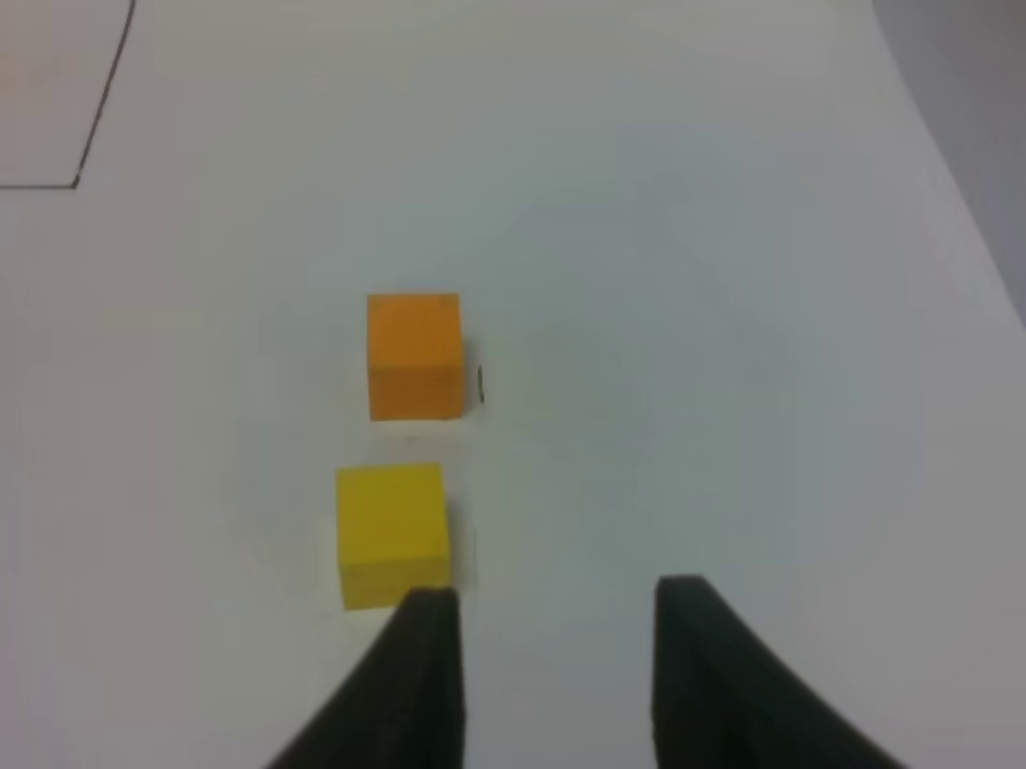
### open gripper how much for the yellow cube? Use meters. Just the number.
0.038

### distance from camera to the orange block? Use meters. Just the number.
0.399

### For my lab report, what is the width of the orange block? Use meters. Just the number.
0.038

